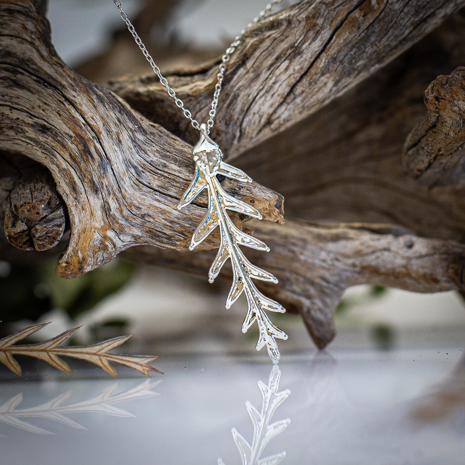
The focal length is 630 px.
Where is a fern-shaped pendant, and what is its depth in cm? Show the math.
Location: (231, 239)
Endpoints: (200, 129), (274, 362)
Size in the image = √((274 − 200)² + (362 − 129)²) = 244 px
True size ≈ 4.9 cm
Depth = focal length × true size ÷ size in the image = 630 × 4.9 ÷ 244 = 12.7 cm
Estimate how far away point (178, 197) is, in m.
0.124
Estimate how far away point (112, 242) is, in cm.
12.1
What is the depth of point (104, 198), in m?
0.119
